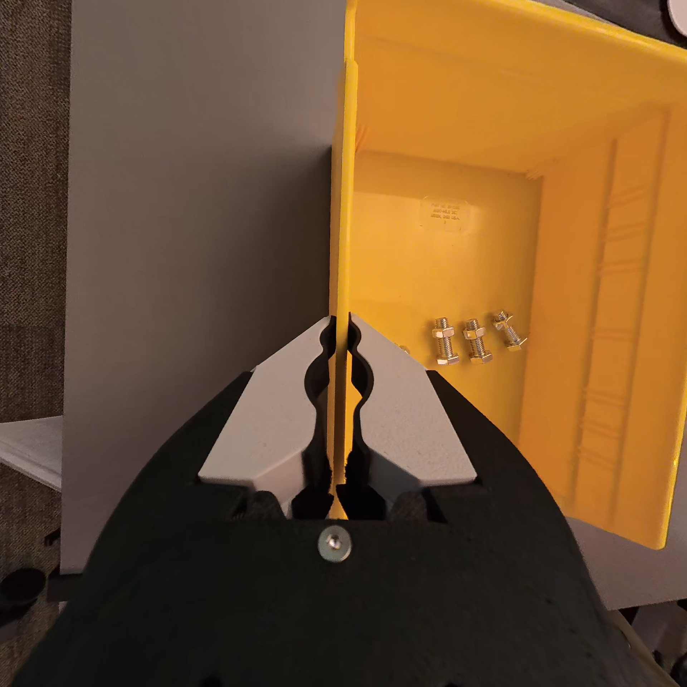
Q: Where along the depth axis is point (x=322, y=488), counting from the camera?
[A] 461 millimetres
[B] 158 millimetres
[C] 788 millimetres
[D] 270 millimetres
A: [B] 158 millimetres
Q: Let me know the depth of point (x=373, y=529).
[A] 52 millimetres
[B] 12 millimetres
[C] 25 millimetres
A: [A] 52 millimetres
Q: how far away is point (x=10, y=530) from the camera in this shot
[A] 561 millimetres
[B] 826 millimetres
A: [B] 826 millimetres
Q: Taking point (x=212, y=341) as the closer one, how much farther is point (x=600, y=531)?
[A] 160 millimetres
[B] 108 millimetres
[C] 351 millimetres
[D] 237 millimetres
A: [B] 108 millimetres
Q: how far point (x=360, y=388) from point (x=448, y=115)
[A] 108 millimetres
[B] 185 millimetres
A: [B] 185 millimetres
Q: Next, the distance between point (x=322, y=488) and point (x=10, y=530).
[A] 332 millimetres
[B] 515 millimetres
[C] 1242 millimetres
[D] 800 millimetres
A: [C] 1242 millimetres
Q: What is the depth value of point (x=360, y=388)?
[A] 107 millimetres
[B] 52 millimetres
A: [A] 107 millimetres
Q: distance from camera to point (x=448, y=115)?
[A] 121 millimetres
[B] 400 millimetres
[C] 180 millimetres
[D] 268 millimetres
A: [C] 180 millimetres
